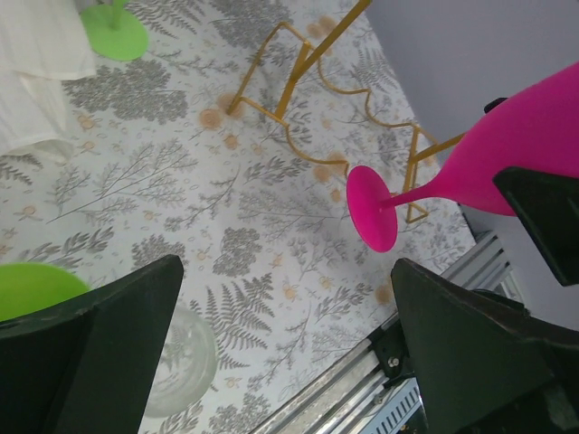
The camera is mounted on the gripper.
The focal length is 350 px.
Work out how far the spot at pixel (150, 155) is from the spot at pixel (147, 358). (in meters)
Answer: 0.328 m
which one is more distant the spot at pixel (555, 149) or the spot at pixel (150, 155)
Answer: the spot at pixel (150, 155)
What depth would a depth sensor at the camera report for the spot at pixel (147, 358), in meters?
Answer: 0.118 m
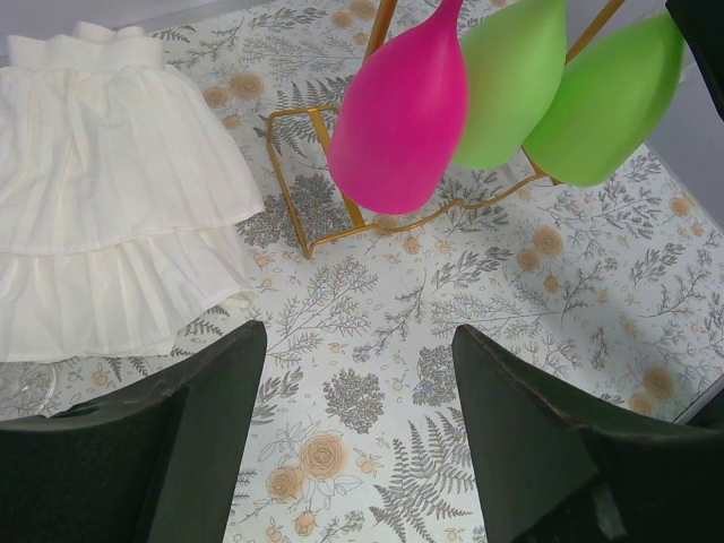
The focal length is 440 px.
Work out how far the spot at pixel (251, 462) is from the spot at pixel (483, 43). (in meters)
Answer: 0.377 m
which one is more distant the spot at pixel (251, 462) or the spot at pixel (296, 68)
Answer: the spot at pixel (296, 68)
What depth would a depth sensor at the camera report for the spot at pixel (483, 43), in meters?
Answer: 0.272 m
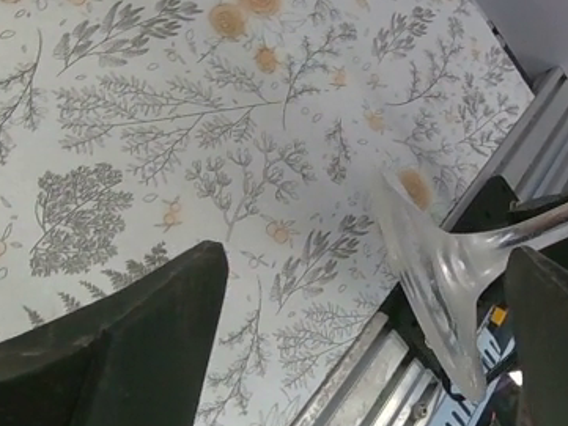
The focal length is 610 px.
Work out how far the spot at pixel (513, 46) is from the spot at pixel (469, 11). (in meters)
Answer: 0.116 m
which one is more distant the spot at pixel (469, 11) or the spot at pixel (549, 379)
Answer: the spot at pixel (469, 11)
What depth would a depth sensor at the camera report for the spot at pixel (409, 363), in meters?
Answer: 0.469 m
